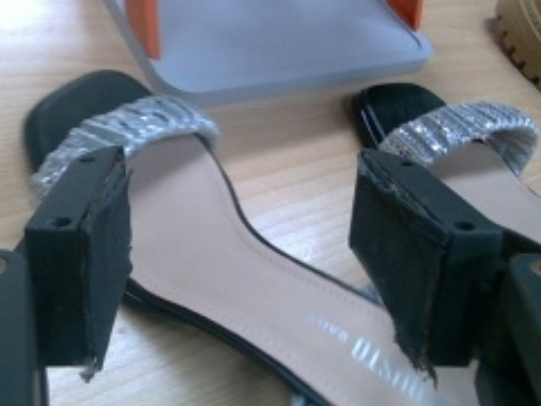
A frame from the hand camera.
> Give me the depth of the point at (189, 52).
The estimated depth of the point at (189, 52) from the camera is 29.3 centimeters.
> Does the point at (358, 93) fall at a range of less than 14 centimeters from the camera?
No
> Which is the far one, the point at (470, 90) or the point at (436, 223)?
In this photo, of the point at (470, 90) and the point at (436, 223), the more distant one is the point at (470, 90).
